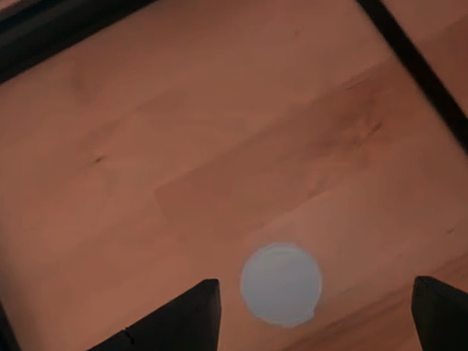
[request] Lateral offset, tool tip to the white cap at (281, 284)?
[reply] left: 0.9 cm
